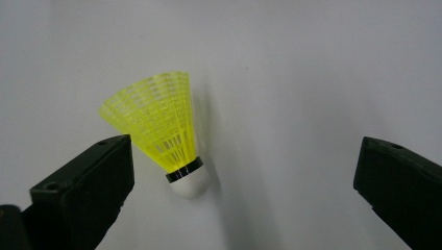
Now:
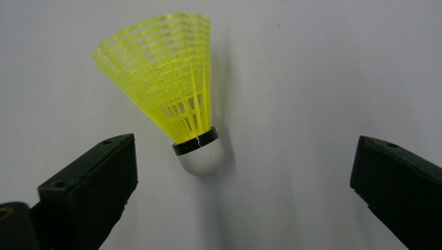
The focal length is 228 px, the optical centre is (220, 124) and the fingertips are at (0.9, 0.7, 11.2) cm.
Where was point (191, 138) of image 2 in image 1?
[180, 167]
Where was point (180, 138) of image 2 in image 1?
[171, 168]
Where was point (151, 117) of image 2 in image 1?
[147, 153]
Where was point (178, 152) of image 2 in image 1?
[171, 180]
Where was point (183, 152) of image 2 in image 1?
[175, 179]
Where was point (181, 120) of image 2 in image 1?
[171, 153]
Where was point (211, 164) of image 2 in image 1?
[198, 187]
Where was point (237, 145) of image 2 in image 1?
[220, 170]
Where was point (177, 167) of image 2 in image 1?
[171, 193]
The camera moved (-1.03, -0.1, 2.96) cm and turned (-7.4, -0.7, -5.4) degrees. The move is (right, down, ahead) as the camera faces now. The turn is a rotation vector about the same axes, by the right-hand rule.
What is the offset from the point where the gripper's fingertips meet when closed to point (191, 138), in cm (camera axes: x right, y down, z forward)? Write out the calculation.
In image 1: (180, 167)
Lens distortion: small
Without the rotation = (180, 167) rotated by (7.4, 0.7, 5.4) degrees = (181, 133)
Shift in x = 181 - 191 = -10 px
Pixels from centre = 181 - 220 = -39 px
Depth = (focal length * move right - pixels from centre * move ahead) / shift = (228 * (-1.03) - (-39) * 2.96) / (-10) = (-234.84 - (-115.44)) / (-10) = -119.4 / (-10) = 11.9 cm
Right of the camera = (x - centre x) * depth / focal length = (191 - 220) * 11.9 / 228 = -1.5 cm
Down from the camera = (y - centre y) * depth / focal length = (138 - 124) * 11.9 / 228 = 0.7 cm
From the fingertips = (right, down, depth) - fingertips = (-1.5, 0.7, 11.9) - (0.9, 0.7, 11.2) = (-2.4, 0.0, 0.7) cm
Between the fingers? maybe
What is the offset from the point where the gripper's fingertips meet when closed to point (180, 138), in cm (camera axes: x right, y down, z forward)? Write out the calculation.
In image 1: (171, 168)
Lens distortion: small
Without the rotation = (171, 168) rotated by (7.4, 0.7, 5.4) degrees = (172, 133)
Shift in x = 172 - 180 = -8 px, too small to triangulate
Depth by eye: about 12.1 cm
Right of the camera = (x - centre x) * depth / focal length = (180 - 220) * 12.1 / 228 = -2.1 cm
Down from the camera = (y - centre y) * depth / focal length = (138 - 124) * 12.1 / 228 = 0.7 cm
From the fingertips = (right, down, depth) - fingertips = (-2.1, 0.7, 12.1) - (0.9, 0.7, 11.2) = (-3.0, 0.0, 0.9) cm
Between the fingers? maybe
